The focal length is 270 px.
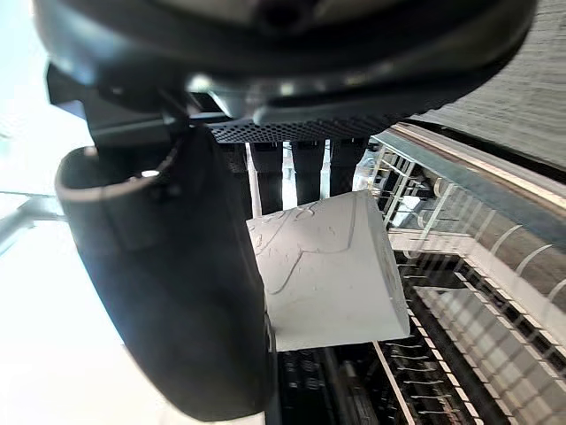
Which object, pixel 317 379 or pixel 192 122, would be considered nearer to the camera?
pixel 192 122

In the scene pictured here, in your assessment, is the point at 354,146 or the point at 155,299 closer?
the point at 155,299

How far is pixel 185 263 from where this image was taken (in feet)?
0.17

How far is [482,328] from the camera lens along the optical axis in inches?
20.17

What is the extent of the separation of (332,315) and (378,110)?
0.07 meters

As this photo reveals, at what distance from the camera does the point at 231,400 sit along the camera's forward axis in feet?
0.22

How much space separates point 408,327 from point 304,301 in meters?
0.04

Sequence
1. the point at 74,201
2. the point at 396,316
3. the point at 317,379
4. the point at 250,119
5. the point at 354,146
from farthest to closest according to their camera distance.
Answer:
the point at 317,379 → the point at 354,146 → the point at 396,316 → the point at 250,119 → the point at 74,201

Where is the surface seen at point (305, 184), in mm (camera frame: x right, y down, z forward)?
(11, -19, 152)

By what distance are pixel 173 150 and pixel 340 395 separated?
42.3cm

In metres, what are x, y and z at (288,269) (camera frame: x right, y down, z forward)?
(0.001, 0.021, 0.110)

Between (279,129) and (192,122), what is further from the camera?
(279,129)

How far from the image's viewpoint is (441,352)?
45.4 centimetres

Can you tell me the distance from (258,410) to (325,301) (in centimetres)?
4.3

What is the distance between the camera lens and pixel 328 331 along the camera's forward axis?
105 mm

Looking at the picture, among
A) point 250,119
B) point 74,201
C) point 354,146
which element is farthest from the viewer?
point 354,146

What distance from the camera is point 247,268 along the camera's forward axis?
0.06 metres

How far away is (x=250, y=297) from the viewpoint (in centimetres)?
6.5

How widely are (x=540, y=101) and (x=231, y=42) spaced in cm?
102.3

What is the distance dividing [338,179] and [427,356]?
0.44 metres

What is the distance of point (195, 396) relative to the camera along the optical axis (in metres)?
0.06

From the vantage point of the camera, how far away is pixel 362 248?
0.10 m

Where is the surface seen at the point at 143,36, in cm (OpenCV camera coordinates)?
(-2.3, -2.9, 4.2)
